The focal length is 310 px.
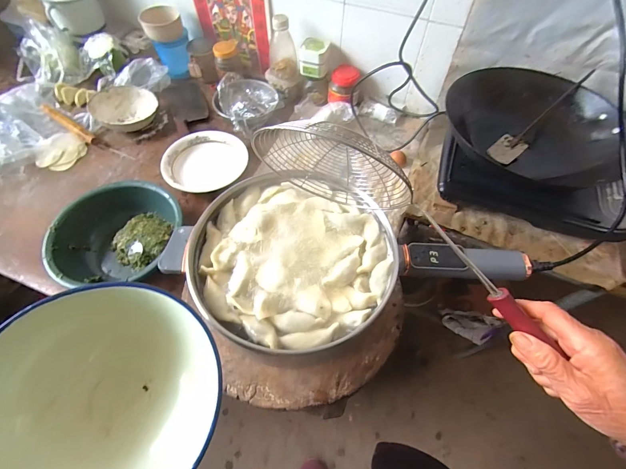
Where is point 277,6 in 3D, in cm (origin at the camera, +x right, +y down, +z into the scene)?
(-8.7, -55.9, 75.8)

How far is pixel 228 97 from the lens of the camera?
0.81 m

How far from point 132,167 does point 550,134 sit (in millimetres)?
921

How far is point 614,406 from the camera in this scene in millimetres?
218

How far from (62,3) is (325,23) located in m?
0.73

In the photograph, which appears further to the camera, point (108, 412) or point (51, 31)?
point (51, 31)

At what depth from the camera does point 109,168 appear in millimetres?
755

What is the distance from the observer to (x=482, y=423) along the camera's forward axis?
3.290 feet

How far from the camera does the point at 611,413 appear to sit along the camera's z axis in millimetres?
218

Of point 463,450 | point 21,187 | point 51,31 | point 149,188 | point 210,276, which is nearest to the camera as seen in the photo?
point 210,276

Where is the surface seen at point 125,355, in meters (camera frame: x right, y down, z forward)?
(-0.192, 0.123, 0.317)

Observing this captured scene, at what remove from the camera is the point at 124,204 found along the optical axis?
2.110 feet

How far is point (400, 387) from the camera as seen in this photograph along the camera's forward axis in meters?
1.08

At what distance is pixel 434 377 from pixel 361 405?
0.27 metres

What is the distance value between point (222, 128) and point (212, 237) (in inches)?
19.86

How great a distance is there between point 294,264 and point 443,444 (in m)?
0.97

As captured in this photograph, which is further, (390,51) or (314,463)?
(314,463)

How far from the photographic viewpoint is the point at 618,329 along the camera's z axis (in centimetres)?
144.2

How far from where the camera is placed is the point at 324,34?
77.8 cm

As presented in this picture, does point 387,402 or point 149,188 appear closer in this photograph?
point 149,188

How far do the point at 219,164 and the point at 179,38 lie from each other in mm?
412

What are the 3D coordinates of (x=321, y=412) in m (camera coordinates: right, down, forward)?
(0.014, 0.288, 0.500)

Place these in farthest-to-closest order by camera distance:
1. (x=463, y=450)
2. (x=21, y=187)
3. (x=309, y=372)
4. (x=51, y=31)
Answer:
(x=463, y=450), (x=51, y=31), (x=21, y=187), (x=309, y=372)
